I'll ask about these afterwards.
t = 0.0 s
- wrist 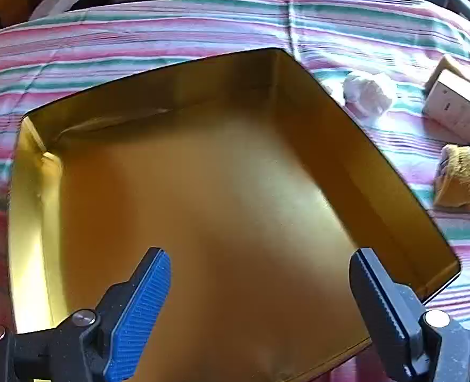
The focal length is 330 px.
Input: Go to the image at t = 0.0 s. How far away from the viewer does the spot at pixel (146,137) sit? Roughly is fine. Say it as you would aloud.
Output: Three hundred thirteen millimetres
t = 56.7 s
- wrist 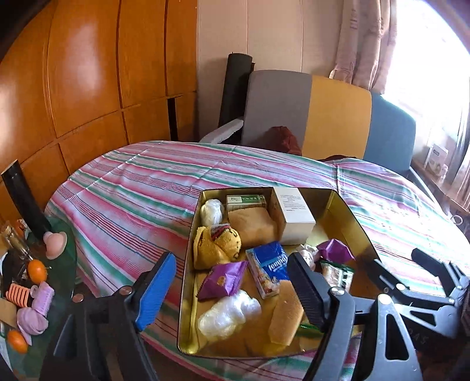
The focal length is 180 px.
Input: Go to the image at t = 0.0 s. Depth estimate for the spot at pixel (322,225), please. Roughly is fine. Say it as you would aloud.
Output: Two hundred sixty-two millimetres
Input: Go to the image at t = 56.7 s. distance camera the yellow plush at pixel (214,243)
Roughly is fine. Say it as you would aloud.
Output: Two hundred forty millimetres
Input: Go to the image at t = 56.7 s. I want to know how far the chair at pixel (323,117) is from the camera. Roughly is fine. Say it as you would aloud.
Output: Eight hundred twenty-four millimetres
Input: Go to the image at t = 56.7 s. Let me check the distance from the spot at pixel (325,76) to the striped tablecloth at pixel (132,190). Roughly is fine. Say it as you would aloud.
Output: One thousand three hundred ten millimetres
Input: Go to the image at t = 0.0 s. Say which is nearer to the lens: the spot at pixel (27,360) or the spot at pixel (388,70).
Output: The spot at pixel (27,360)
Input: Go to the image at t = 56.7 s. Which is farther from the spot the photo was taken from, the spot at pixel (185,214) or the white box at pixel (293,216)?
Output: The spot at pixel (185,214)
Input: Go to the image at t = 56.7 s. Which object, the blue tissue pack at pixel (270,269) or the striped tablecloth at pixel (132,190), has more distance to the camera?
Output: The striped tablecloth
